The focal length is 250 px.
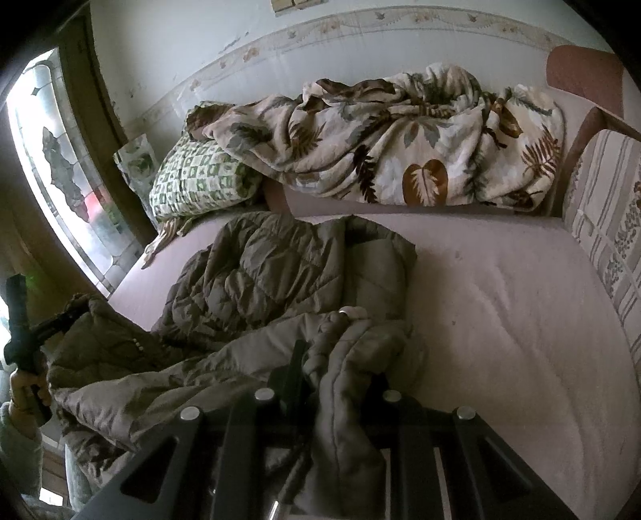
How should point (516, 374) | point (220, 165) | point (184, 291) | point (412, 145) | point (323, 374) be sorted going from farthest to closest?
1. point (220, 165)
2. point (412, 145)
3. point (184, 291)
4. point (516, 374)
5. point (323, 374)

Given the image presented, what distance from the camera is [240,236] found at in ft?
1.287

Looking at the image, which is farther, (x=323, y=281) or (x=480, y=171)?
(x=480, y=171)

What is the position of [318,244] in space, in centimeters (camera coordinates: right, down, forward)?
(-0.8, -5.5, 36.2)

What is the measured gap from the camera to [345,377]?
86 mm

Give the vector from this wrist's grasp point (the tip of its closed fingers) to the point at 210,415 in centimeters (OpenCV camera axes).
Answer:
(-4.1, 1.0, -5.9)

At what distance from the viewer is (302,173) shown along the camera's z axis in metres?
0.571

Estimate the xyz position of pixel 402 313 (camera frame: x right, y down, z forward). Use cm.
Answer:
(10.4, 4.2, 32.0)

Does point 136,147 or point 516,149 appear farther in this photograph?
point 136,147

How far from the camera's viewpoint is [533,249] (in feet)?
1.237

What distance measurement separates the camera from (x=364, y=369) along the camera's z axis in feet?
0.300

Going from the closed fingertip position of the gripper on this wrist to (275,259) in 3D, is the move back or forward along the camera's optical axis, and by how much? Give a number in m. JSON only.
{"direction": "forward", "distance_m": 0.213}

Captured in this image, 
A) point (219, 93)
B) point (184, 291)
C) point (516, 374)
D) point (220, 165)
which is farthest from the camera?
point (219, 93)

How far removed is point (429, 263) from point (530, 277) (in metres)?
0.205

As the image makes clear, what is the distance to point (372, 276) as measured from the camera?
343 mm

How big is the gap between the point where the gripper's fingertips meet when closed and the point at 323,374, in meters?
0.035

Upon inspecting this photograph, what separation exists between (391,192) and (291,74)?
1.860ft

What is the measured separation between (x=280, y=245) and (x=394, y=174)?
33.8cm

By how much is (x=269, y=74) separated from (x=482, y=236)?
0.843 metres

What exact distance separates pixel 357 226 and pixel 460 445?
388mm

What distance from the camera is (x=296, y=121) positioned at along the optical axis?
1.838ft

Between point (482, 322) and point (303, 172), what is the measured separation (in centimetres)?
50.7

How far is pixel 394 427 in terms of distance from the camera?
69 millimetres

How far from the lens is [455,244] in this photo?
17.48 inches

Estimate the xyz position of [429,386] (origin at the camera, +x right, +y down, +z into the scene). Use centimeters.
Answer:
(13.5, 13.4, 27.7)

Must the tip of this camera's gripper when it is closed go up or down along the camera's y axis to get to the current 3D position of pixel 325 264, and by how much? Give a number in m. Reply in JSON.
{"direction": "up", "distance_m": 0.061}

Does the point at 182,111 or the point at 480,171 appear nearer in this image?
the point at 480,171
